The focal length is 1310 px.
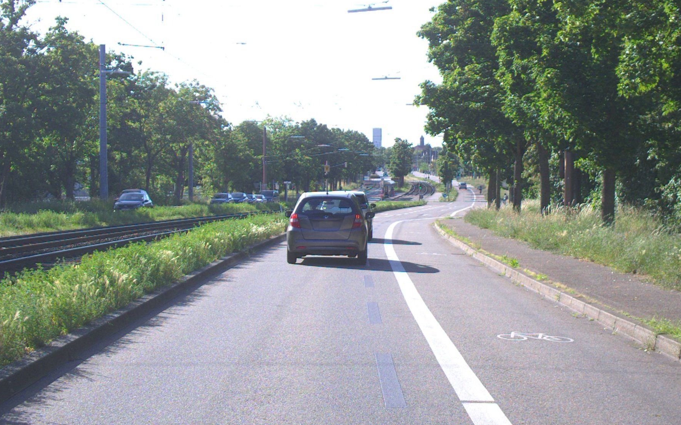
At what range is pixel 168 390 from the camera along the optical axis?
32.3ft

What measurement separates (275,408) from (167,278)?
354 inches

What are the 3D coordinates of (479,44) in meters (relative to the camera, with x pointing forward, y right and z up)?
(40.49, 4.29, 5.17)

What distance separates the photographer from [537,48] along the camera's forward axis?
1223 inches

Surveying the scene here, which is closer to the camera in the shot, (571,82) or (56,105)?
(571,82)

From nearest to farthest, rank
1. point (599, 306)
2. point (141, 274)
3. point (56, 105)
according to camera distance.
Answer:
point (141, 274) < point (599, 306) < point (56, 105)

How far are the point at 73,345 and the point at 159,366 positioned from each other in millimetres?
805

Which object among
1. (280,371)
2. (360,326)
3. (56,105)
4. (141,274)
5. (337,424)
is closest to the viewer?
(337,424)

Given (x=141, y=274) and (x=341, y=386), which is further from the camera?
(x=141, y=274)

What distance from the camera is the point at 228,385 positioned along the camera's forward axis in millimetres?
10180

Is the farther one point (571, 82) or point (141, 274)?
point (571, 82)

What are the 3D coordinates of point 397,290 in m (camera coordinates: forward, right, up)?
(20.28, 0.88, -1.20)

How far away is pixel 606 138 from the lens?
3000 cm

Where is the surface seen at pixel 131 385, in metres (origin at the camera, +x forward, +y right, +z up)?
(10.04, -1.59, -1.31)

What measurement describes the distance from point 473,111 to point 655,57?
21.9 meters

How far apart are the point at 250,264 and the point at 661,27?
375 inches

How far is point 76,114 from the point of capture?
2511 inches

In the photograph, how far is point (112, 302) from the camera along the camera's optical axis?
13.5 metres

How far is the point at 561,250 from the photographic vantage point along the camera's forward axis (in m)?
30.9

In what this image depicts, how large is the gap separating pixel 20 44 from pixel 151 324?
50.0 meters

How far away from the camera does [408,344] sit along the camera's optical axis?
1285cm

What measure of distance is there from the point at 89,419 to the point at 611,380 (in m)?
4.49

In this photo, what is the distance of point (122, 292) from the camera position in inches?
572
